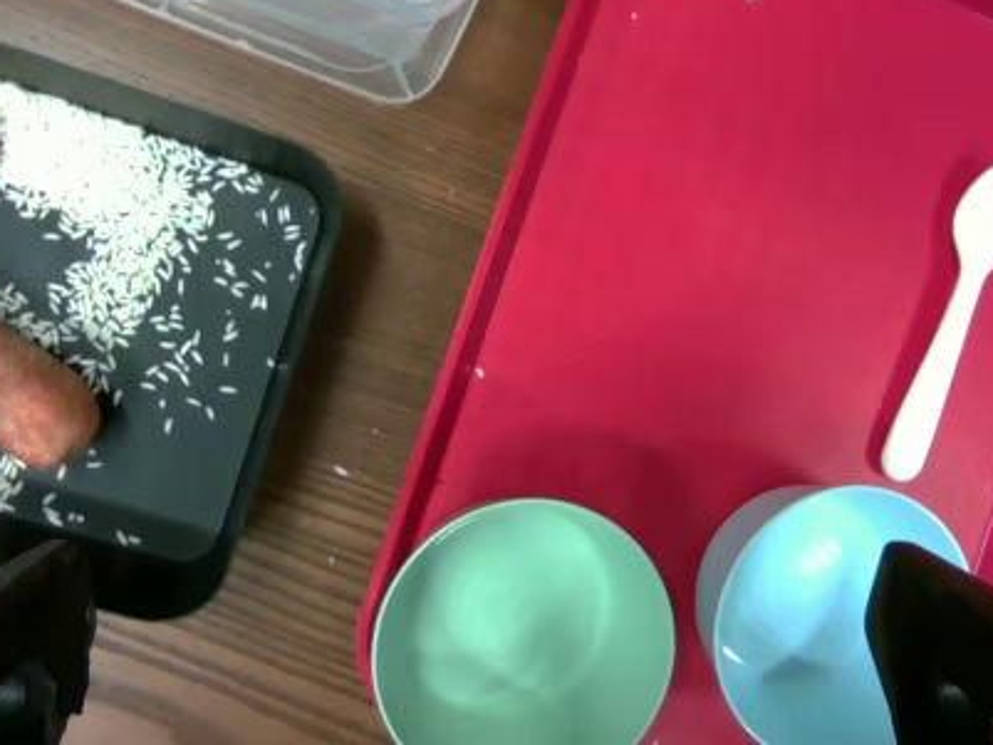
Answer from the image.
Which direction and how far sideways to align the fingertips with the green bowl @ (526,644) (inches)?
The horizontal offset in the image from the tool tip to the green bowl @ (526,644) is 0.7in right.
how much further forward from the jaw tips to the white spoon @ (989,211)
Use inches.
Only counting the approach direction, the white spoon @ (989,211) is forward of the fingertip plane by 11.4in.
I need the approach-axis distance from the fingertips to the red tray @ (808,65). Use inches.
In the gripper's forward direction, the gap from the tips to the red tray @ (808,65) measures 12.4in.
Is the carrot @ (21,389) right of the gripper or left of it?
To bring the tool in line with the carrot @ (21,389), nudge it left.
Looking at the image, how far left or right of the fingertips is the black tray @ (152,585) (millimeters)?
Measured sideways from the fingers, the position of the black tray @ (152,585) is 137mm left.
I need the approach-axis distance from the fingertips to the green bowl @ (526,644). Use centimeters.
In the gripper's forward direction, the gap from the tips to the green bowl @ (526,644) measures 17.9cm.
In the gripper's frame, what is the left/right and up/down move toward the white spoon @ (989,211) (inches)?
The alignment correction needed for the white spoon @ (989,211) in the end effector's frame is 9.4in right and 2.2in down.
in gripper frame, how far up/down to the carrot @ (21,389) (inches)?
The gripper's vertical error to the carrot @ (21,389), expressed in its own frame, is 3.3in down.
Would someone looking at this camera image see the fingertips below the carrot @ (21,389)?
Yes.
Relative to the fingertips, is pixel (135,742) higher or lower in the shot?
Pixel (135,742) is lower in the shot.
